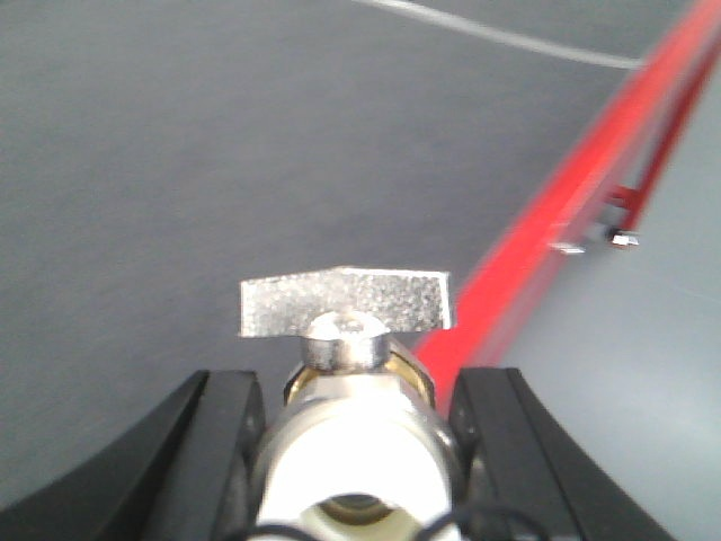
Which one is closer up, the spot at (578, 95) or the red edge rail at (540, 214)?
The red edge rail at (540, 214).
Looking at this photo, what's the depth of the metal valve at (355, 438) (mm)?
93 millimetres.
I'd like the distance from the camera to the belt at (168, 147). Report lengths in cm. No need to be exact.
59 centimetres.
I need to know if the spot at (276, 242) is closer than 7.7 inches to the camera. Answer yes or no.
No.
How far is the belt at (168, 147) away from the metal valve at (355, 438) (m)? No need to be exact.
0.55 metres.
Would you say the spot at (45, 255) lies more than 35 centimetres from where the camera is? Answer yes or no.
Yes.
